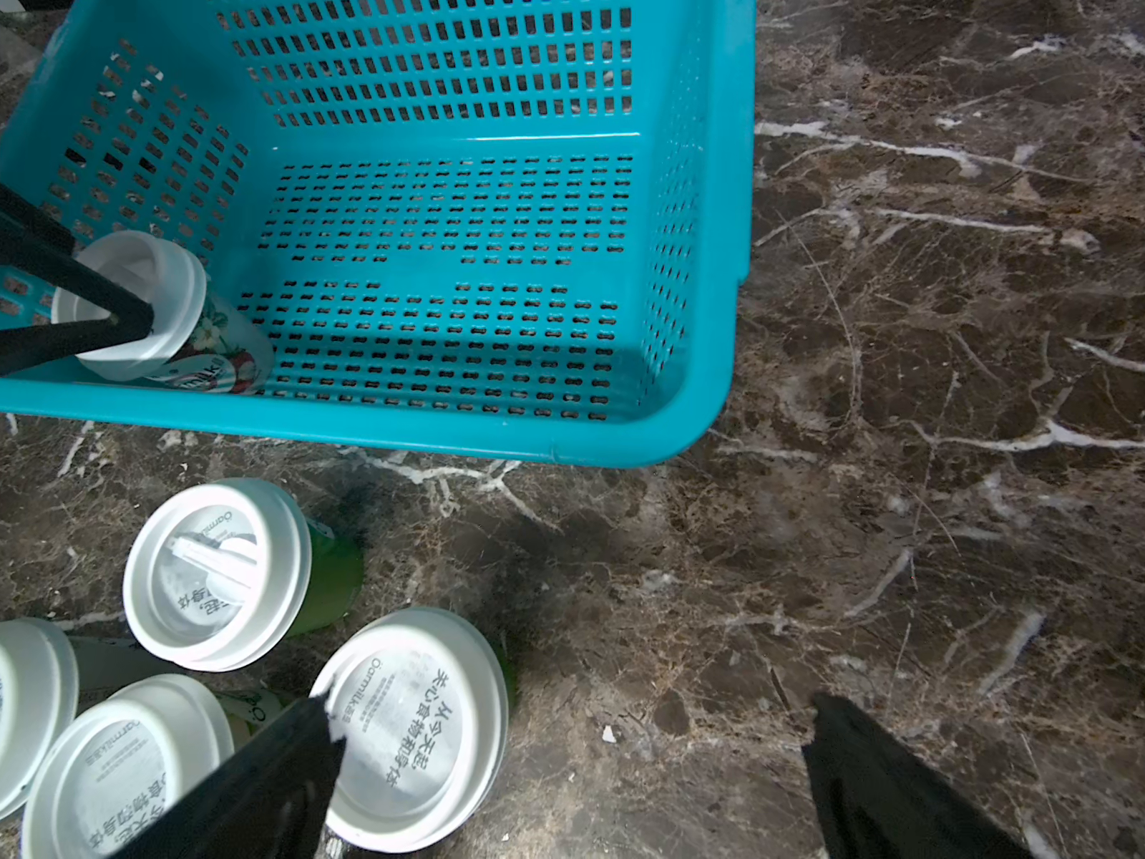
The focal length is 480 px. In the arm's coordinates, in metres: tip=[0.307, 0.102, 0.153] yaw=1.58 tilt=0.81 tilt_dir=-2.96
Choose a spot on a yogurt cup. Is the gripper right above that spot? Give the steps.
Yogurt cup: at (240, 574)
Where the gripper would land: (621, 661)
Offset right in the picture ≈ -0.148 m
Offset up in the picture ≈ 0.032 m
Picture right, in the arm's axes = (cos(yaw), sin(yaw)) = (cos(1.58), sin(1.58)) = (-0.009, 1.000)
Picture up, in the arm's axes = (-sin(yaw), cos(yaw)) = (-1.000, -0.009)
Move = offset right · picture right + offset up · picture up = -0.148 · (-0.009, 1.000) + 0.032 · (-1.000, -0.009) = (-0.031, -0.148) m
New position = tip + move = (0.307, 0.102) + (-0.031, -0.148) = (0.276, -0.046) m
Distance to move = √((-0.031)² + (-0.148)²) = 0.151 m
Lined up (within 0.02 m)? 0.151 ≥ 0.02, so no
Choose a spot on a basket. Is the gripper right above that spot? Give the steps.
Basket: at (454, 186)
Where the gripper would land: (621, 661)
Offset right in the picture ≈ -0.102 m
Offset up in the picture ≈ 0.271 m
Picture right, in the arm's axes = (cos(yaw), sin(yaw)) = (cos(1.58), sin(1.58)) = (-0.009, 1.000)
Picture up, in the arm's axes = (-sin(yaw), cos(yaw)) = (-1.000, -0.009)
Move = offset right · picture right + offset up · picture up = -0.102 · (-0.009, 1.000) + 0.271 · (-1.000, -0.009) = (-0.270, -0.104) m
New position = tip + move = (0.307, 0.102) + (-0.270, -0.104) = (0.037, -0.002) m
Distance to move = √((-0.270)² + (-0.104)²) = 0.289 m
Lined up (within 0.02 m)? 0.289 ≥ 0.02, so no
